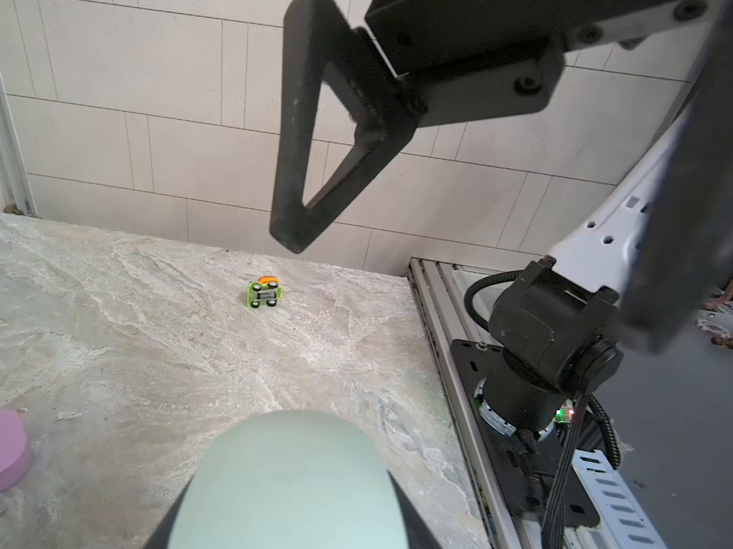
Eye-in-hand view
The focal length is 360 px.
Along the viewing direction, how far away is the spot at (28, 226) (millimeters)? About 504 mm from the camera.
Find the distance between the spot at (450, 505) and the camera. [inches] Estimated at 12.2 in.
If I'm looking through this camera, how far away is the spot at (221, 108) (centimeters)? It's 52.8 cm away.
